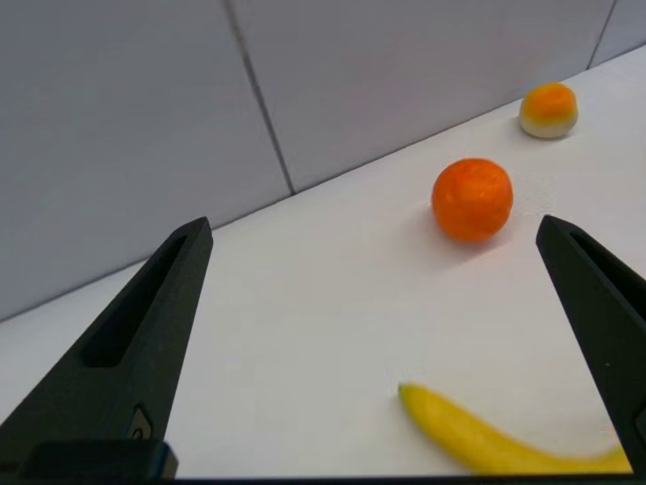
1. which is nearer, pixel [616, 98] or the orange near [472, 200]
the orange near [472, 200]
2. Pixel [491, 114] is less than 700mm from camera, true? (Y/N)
Y
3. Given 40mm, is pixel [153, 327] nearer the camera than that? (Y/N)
N
